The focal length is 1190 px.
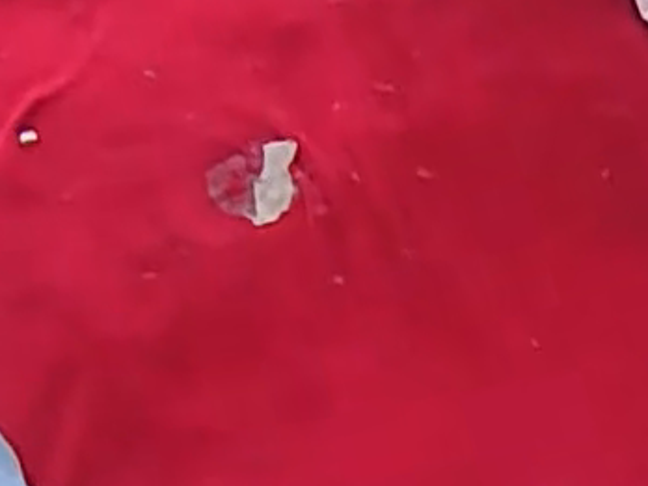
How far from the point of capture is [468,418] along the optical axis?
1.504ft

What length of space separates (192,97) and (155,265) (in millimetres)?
101

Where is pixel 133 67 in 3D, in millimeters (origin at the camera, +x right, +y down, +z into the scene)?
(-96, -88, 593)

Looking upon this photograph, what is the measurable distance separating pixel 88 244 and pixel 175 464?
0.12m

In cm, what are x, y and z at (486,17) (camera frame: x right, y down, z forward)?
(8.4, -11.6, 60.7)

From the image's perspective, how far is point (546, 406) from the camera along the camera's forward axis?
1.501 feet

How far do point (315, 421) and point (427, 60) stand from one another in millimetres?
210

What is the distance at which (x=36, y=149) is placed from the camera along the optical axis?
55.1 cm

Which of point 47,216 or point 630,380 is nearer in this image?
point 630,380

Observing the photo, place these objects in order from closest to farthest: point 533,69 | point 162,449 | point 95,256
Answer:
point 162,449, point 95,256, point 533,69

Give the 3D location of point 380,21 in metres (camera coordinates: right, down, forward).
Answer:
(0.029, -0.114, 0.608)

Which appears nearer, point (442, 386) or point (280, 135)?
point (442, 386)

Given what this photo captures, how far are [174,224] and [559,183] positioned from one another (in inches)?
6.68

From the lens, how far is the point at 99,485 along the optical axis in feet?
1.46

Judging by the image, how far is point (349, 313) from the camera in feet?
1.61

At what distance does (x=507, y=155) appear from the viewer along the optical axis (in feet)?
1.76

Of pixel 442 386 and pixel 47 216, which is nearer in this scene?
pixel 442 386

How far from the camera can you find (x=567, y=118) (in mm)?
549

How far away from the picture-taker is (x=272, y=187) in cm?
52.6

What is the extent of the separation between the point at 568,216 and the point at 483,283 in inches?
2.01

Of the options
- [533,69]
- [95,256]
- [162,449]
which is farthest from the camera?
[533,69]

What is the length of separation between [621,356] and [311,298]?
0.407ft

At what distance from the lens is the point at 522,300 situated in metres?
0.49
